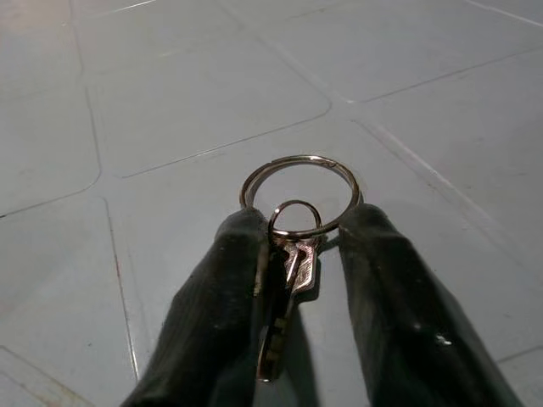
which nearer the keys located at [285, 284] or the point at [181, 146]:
keys located at [285, 284]
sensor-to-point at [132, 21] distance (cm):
24.2
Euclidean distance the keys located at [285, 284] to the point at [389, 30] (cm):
15.7
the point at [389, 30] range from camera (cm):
18.7
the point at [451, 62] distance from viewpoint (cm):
16.0
